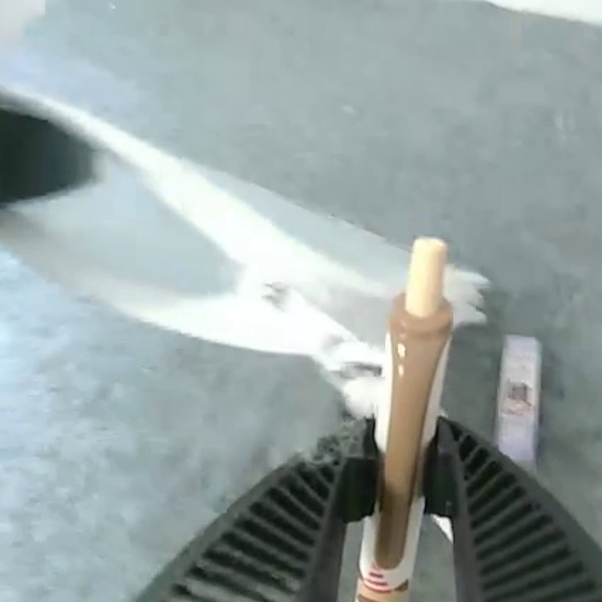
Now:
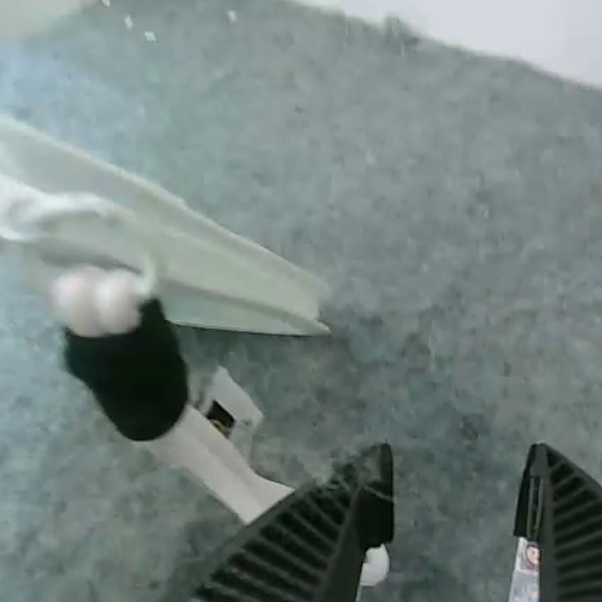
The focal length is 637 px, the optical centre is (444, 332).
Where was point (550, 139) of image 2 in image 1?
[511, 70]
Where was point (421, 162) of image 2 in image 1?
[401, 105]
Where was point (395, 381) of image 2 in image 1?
hidden
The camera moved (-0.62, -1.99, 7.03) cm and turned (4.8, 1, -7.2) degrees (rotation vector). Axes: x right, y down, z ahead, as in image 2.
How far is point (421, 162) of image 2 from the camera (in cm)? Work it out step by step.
Same point in image 1: (401, 105)
Lens distortion: small
With the camera's turn undone = (401, 105) rotated by (-4.8, -1, 7.2) degrees = (416, 159)
Parallax in x = 416 − 421 = -5 px, too small to triangulate
Depth ≈ 41.1 cm
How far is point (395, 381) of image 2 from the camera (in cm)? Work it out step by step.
Same point in image 1: hidden, so can't triangulate
Depth ≈ 30.2 cm
